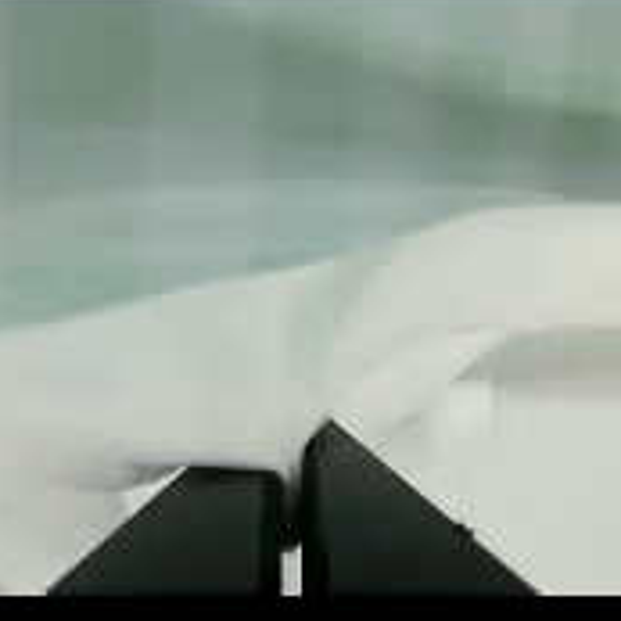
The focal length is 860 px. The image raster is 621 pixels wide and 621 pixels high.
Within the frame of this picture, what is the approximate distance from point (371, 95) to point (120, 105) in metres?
0.092

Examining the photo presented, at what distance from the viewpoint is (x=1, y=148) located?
21.5 cm

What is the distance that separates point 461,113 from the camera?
1.042ft

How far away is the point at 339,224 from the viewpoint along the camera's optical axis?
0.295m

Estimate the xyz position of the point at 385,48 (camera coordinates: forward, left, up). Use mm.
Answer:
(287, -25, 87)

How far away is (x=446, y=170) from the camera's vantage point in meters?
0.323

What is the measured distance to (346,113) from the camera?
28.3cm

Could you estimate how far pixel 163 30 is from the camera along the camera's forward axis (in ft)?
0.770

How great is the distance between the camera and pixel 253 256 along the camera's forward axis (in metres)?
0.272

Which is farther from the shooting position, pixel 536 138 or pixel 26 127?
pixel 536 138

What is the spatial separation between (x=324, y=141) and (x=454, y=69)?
0.064 metres

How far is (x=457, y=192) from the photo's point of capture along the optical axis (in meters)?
0.329

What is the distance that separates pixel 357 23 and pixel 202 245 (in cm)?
8.9

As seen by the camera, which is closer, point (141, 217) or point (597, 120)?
point (141, 217)

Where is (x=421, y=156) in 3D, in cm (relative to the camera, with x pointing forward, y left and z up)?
(31.3, -4.0, 5.6)

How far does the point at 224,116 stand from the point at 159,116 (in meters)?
0.022

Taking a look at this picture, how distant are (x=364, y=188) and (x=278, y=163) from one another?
0.133ft

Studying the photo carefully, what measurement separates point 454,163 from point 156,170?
12.8cm

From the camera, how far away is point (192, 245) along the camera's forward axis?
10.13 inches

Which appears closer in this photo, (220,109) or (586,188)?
(220,109)

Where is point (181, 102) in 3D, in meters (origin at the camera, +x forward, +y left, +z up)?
(0.244, 0.037, 0.059)
